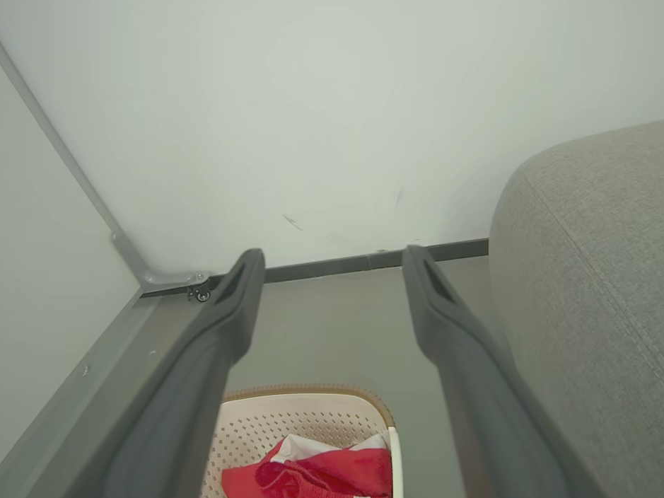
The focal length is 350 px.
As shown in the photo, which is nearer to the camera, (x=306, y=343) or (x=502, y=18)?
(x=502, y=18)

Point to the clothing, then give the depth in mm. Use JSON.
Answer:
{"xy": [315, 474], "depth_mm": 433}

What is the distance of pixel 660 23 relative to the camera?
53.9 centimetres

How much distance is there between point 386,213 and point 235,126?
0.383m

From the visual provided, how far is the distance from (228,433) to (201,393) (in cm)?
53.3

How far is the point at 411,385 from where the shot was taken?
621mm

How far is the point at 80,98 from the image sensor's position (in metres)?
0.741

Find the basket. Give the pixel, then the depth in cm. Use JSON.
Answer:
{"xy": [279, 424], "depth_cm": 52.3}

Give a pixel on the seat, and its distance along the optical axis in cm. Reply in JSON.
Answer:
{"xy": [640, 275], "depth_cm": 25.6}

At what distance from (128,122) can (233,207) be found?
0.299 metres

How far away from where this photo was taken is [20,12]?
647 millimetres

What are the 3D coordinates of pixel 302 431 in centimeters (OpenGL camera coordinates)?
(-4.6, -27.5, -52.6)

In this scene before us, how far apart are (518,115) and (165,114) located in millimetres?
711

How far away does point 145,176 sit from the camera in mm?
837

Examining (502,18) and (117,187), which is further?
(117,187)

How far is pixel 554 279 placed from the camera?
32.8 centimetres

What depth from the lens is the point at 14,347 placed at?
2.105 ft

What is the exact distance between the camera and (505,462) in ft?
0.186

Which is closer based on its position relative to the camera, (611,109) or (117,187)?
(611,109)

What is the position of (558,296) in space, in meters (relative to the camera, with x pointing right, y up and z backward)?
(0.198, -0.041, -0.314)
